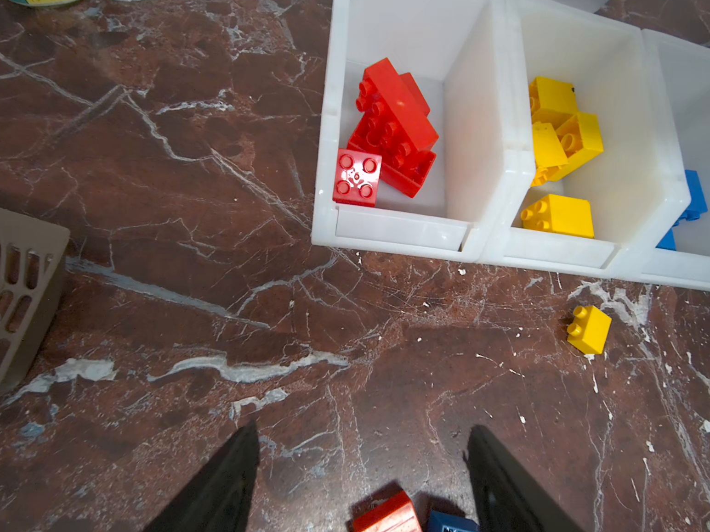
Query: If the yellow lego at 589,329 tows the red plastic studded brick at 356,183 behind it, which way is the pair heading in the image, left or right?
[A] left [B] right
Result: [B] right
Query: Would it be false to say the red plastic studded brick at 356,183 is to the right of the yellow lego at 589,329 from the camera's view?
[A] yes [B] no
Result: [A] yes
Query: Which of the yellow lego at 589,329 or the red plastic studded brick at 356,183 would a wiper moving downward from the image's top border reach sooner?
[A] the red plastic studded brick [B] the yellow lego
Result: [A] the red plastic studded brick
